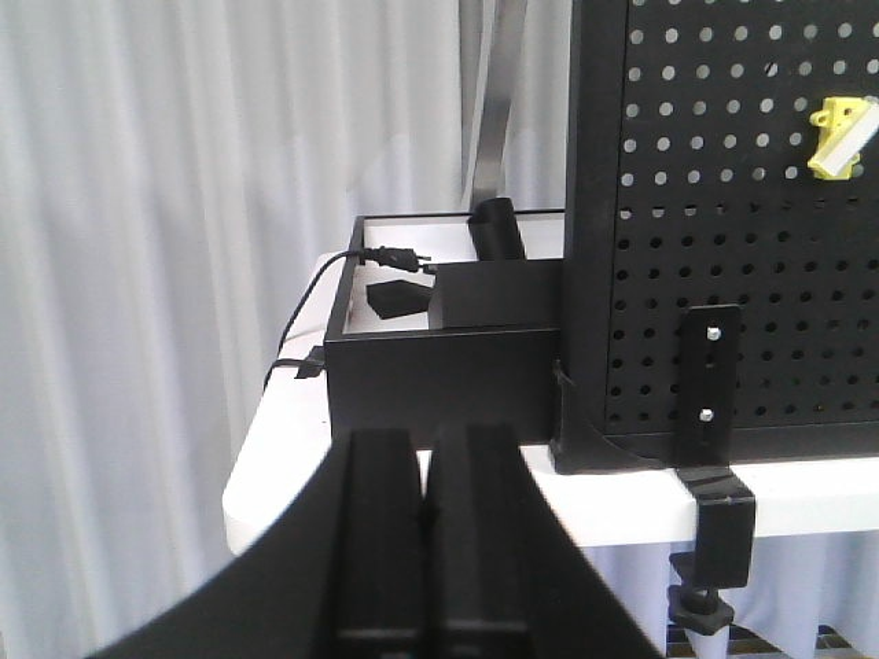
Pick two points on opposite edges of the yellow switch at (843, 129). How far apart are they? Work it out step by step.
True span ≈ 3.8 cm
Endpoints: (843, 96), (843, 179)
Span in pixels = 179 - 96 = 83 px
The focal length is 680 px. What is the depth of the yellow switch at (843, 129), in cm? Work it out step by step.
Distance from the camera = focal length * true span / span in pixels = 680 * 3.8 / 83 = 31.1 cm
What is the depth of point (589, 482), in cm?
36.8
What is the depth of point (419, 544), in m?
0.08
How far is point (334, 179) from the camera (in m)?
1.06
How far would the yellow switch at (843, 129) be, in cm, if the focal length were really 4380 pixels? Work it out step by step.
Distance from the camera = focal length * true span / span in pixels = 4380 * 3.8 / 83 = 200.5 cm
